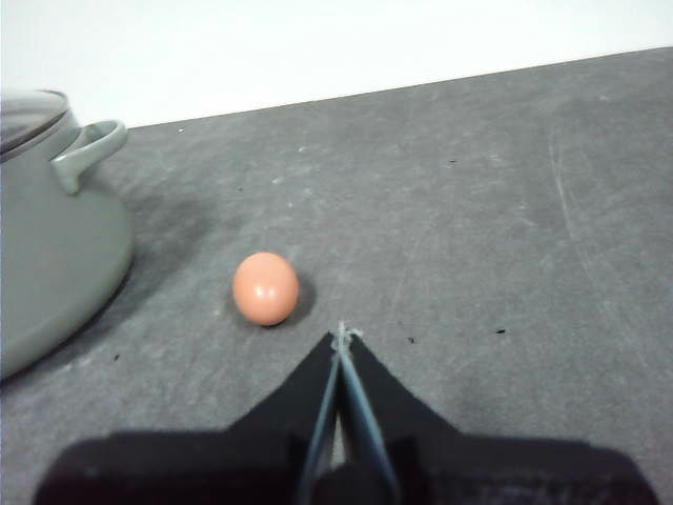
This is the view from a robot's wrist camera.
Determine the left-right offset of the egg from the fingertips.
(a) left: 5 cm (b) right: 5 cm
a
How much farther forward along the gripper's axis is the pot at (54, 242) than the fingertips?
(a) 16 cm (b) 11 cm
a
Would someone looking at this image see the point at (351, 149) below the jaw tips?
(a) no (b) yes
a
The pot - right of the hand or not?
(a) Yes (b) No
b
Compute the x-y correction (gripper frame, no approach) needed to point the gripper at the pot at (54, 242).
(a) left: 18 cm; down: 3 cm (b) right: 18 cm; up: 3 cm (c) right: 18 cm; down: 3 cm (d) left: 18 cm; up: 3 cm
a
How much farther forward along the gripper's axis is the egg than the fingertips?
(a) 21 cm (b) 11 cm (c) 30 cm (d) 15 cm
d
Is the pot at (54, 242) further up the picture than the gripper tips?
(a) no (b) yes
b
